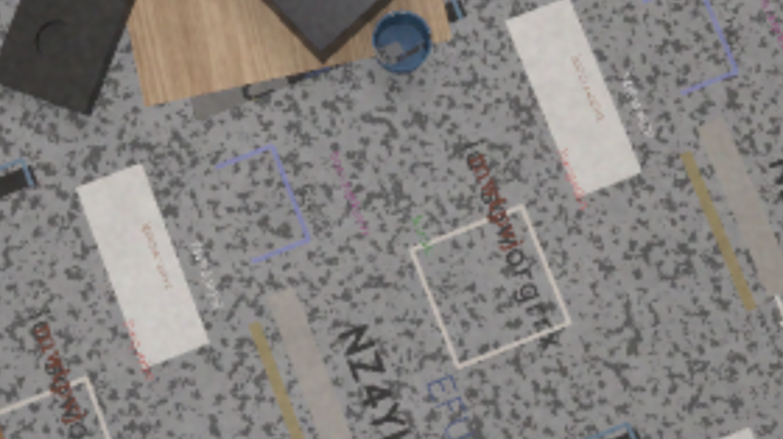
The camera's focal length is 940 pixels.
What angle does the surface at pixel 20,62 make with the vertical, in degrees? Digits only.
89
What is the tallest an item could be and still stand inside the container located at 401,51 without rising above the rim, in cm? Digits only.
2.1
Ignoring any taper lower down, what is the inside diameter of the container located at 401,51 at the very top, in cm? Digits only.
4.2
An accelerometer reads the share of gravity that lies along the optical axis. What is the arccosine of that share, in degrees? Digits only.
5
